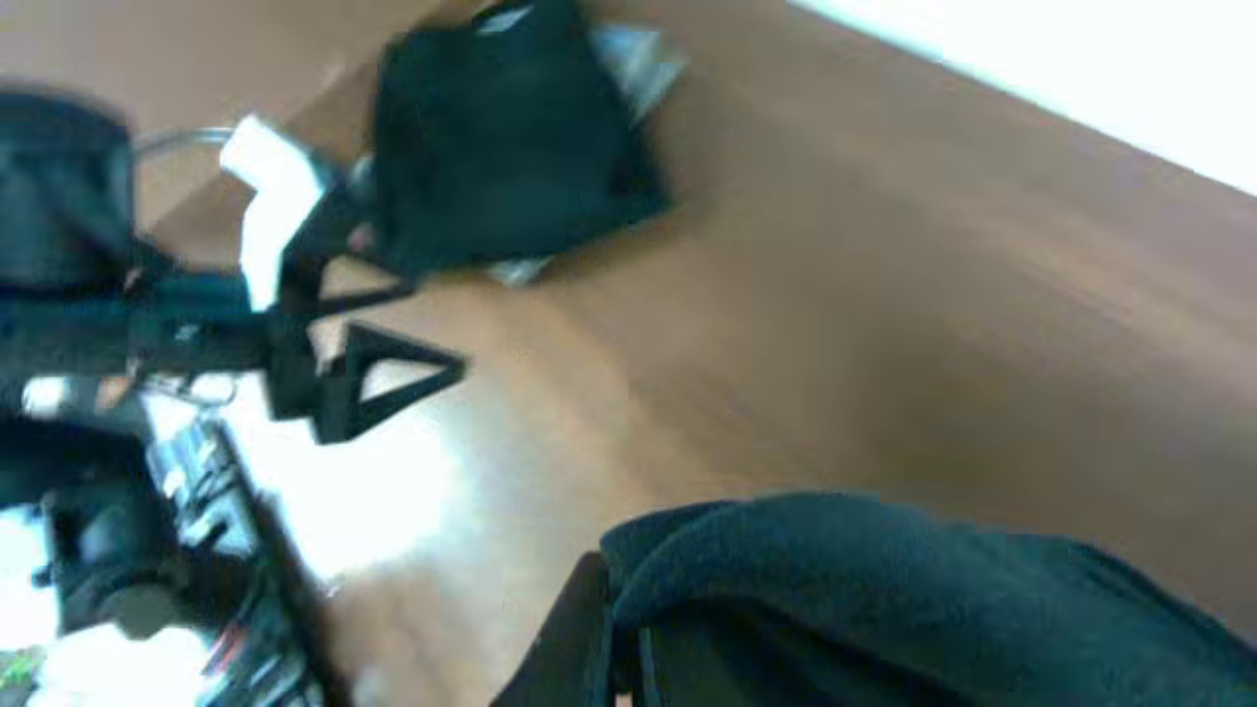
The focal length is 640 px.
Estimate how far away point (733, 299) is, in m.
0.538
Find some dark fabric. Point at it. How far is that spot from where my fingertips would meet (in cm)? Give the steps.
Where the fingertips would meet: at (621, 585), depth: about 9.5 cm
Dark fabric: at (517, 175), depth: about 55.7 cm
Forward = object depth - fingertip depth = 55.7 - 9.5 = 46.2 cm
Right of the fingertips: about -9.2 cm
Down from the fingertips: about -18.8 cm
Straight-line distance = sqrt(forward^2 + right^2 + down^2) = sqrt(46.2^2 + (-9.2)^2 + (-18.8)^2) = 50.7 cm
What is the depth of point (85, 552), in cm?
38.9
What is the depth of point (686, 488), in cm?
47.3
